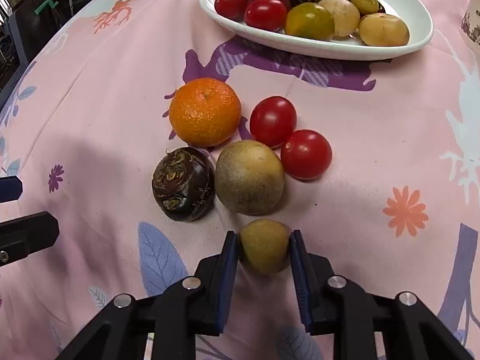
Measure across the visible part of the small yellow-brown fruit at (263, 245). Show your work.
True size ≈ 3.0 cm
Edge pixels: (260, 274), (266, 218)
Size in pixels = √((266 - 260)² + (274 - 218)²) = 56 px
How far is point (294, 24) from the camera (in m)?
0.149
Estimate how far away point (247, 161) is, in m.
0.122
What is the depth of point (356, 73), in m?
0.173
